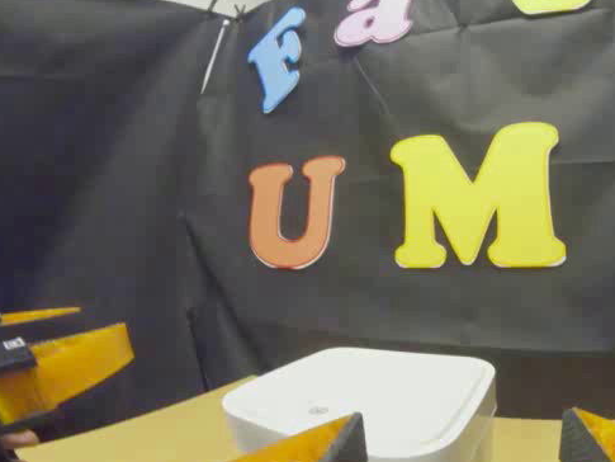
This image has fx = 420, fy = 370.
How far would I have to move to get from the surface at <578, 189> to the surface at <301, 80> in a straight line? 800 mm
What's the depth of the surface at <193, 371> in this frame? 1201 mm
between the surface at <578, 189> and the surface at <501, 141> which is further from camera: The surface at <501, 141>
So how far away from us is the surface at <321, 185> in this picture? 965 mm
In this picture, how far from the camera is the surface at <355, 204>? 894 mm
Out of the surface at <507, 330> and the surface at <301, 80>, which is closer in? The surface at <507, 330>
